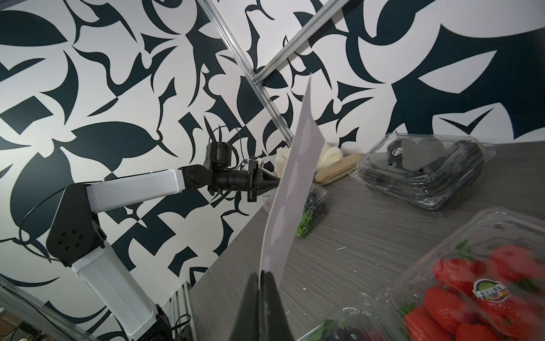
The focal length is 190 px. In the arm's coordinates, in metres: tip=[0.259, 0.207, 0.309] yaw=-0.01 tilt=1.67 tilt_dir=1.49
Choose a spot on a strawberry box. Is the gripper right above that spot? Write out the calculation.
Strawberry box: pixel (470, 293)
Going straight down, the gripper lands: below the picture
Offset right in the picture ≈ 0.128 m
Offset up in the picture ≈ 0.091 m
Picture right, in the arm's axes = (cos(yaw), sin(yaw)) = (cos(-0.01), sin(-0.01)) = (1.000, -0.010)
Picture up, in the arm's axes = (-sin(yaw), cos(yaw)) = (0.010, 1.000)
Move = offset right × picture right + offset up × picture up = 0.128 × (1.000, -0.010) + 0.091 × (0.010, 1.000) = (0.129, 0.090) m
Goal = tip + move = (0.259, 0.207) + (0.129, 0.090) = (0.388, 0.297) m
Distance to move = √(0.129² + 0.090²) = 0.157 m
Lined up (within 0.02 m)? 0.157 ≥ 0.02, so no
